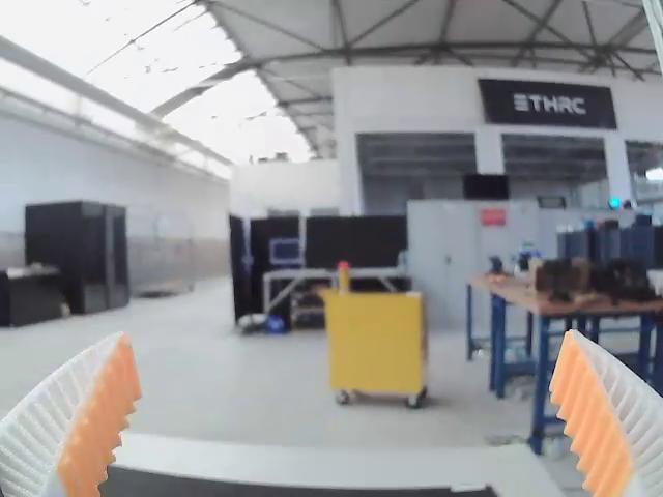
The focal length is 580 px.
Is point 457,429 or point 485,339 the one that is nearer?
point 457,429

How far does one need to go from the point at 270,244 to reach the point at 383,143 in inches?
87.08

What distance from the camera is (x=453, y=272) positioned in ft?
23.18

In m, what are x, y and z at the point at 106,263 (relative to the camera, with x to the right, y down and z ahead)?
(-3.232, 0.038, 7.351)

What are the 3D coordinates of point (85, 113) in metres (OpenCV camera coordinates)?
(-3.658, -2.130, 7.233)

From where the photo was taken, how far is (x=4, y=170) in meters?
5.87

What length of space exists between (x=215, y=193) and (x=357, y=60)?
13.098ft

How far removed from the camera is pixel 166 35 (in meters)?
6.88

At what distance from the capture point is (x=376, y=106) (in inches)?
309.22

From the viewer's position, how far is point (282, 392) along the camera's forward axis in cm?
452.3

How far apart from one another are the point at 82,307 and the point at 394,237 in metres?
4.18

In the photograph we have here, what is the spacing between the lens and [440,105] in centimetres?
775.7

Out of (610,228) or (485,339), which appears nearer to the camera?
(610,228)

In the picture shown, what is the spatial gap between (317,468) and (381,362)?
2.88 meters

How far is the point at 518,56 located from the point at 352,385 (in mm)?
6322

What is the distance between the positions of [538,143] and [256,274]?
4412 mm

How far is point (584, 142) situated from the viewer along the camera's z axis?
25.070 ft

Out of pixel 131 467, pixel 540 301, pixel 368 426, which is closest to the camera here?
pixel 131 467

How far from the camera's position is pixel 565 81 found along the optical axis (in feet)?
24.93

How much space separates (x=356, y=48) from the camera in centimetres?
789.0

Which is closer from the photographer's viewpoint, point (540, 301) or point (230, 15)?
point (540, 301)

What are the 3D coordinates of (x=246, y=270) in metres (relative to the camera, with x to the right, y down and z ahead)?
(-1.208, 0.130, 7.372)

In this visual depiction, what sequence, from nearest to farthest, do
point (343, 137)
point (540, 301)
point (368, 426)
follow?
point (540, 301), point (368, 426), point (343, 137)
